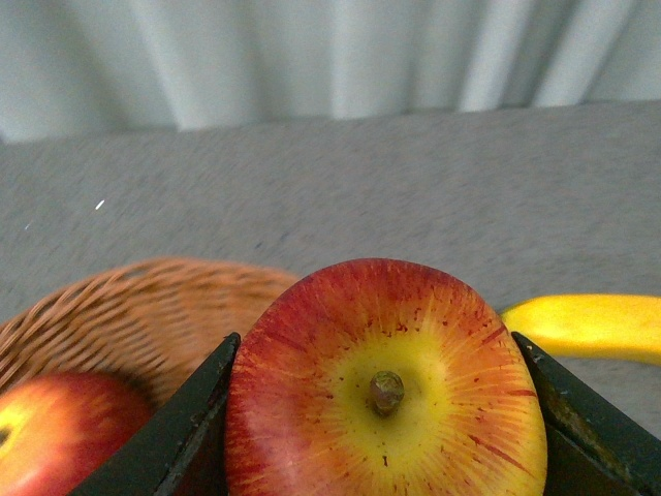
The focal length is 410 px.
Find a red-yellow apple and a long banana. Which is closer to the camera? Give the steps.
Red-yellow apple: at (379, 381), depth ≈ 7.6 cm
Long banana: at (591, 326), depth ≈ 22.2 cm
Compare the depths: 7.6 < 22.2
Answer: red-yellow apple
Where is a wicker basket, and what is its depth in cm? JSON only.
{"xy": [146, 320], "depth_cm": 20.9}
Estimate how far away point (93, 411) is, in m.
0.16
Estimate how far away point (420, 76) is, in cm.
38.0
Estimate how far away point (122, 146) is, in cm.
35.7
